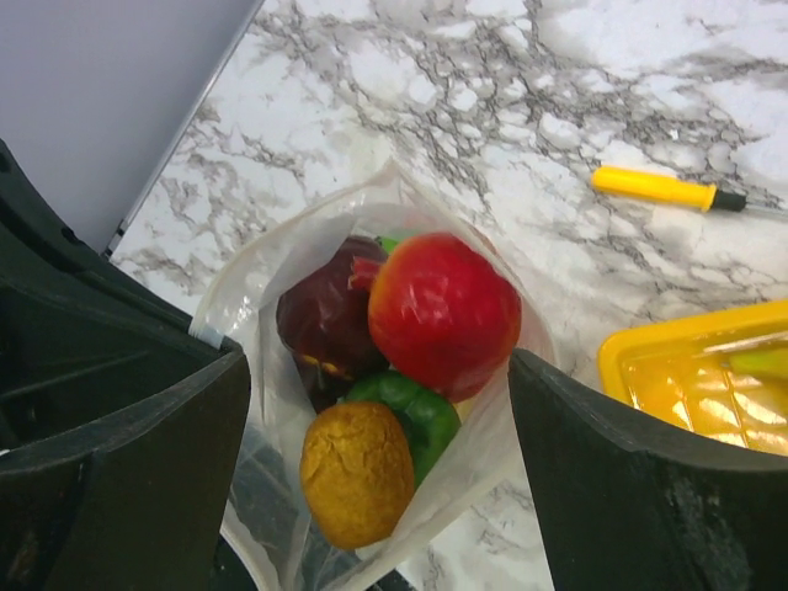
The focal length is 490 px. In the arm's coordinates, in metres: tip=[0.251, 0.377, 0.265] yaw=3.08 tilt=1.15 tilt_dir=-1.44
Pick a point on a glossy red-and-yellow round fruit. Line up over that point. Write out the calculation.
Glossy red-and-yellow round fruit: at (443, 310)
Going straight down, the gripper lands at: (455, 380)
Offset right in the image: about 0.004 m
Offset up in the image: about 0.028 m
Image right, in the arm's axes = (cos(yaw), sin(yaw)) = (cos(3.08), sin(3.08)) = (-0.998, 0.062)
Image up, in the arm's axes = (-sin(yaw), cos(yaw)) = (-0.062, -0.998)
Move = offset right * image right + offset up * image up = 0.004 * (-0.998, 0.062) + 0.028 * (-0.062, -0.998) = (-0.006, -0.028) m
New position = tip + move = (0.251, 0.377) + (-0.006, -0.028) = (0.245, 0.349) m
Length of the move = sqrt((-0.006)^2 + (-0.028)^2) = 0.029 m
Lined up before the move (within 0.02 m)? 0.029 >= 0.02, so no
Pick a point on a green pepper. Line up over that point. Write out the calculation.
Green pepper: at (406, 416)
Going straight down, the gripper lands at: (455, 380)
Offset right in the image: about -0.031 m
Offset up in the image: about -0.016 m
Image right, in the arm's axes = (cos(yaw), sin(yaw)) = (cos(3.08), sin(3.08)) = (-0.998, 0.062)
Image up, in the arm's axes = (-sin(yaw), cos(yaw)) = (-0.062, -0.998)
Move = offset right * image right + offset up * image up = -0.031 * (-0.998, 0.062) + (-0.016) * (-0.062, -0.998) = (0.032, 0.014) m
New position = tip + move = (0.251, 0.377) + (0.032, 0.014) = (0.283, 0.391) m
Length of the move = sqrt(0.032^2 + 0.014^2) = 0.035 m
Lined up before the move (within 0.02 m)? 0.035 >= 0.02, so no
